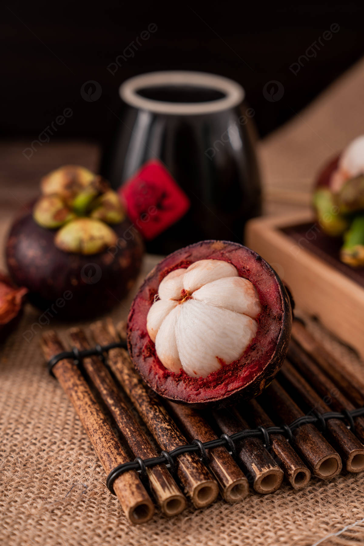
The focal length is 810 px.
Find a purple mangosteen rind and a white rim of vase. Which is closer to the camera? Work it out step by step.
Purple mangosteen rind: at (235, 371), depth ≈ 28.4 cm
White rim of vase: at (178, 80), depth ≈ 45.5 cm
Depths: 28.4 < 45.5
Closer: purple mangosteen rind
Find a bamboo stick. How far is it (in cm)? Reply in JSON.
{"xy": [100, 432], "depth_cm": 29.6}
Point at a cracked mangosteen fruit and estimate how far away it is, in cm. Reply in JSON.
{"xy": [210, 324], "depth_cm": 28.2}
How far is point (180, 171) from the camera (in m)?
0.420
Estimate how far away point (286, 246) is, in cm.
41.3
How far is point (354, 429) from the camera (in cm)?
30.5
